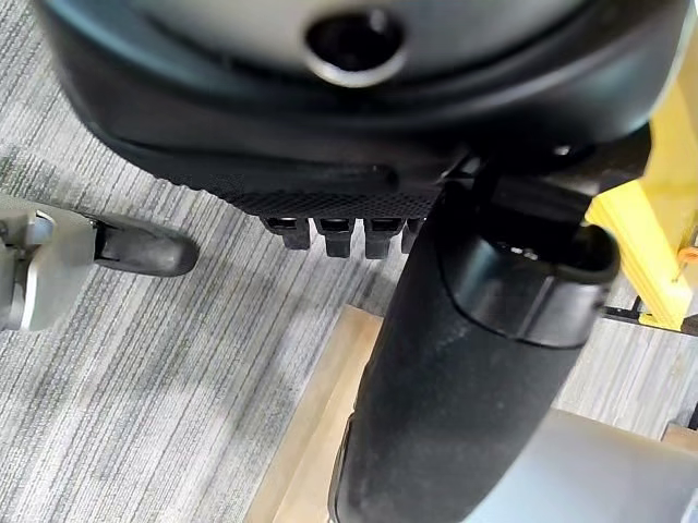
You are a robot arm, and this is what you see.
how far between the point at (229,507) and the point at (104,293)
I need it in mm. 385
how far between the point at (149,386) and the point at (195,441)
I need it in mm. 111
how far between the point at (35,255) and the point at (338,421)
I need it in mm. 390
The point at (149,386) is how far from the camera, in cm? 46.7
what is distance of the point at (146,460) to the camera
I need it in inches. 18.8
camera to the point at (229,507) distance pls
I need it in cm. 53.4
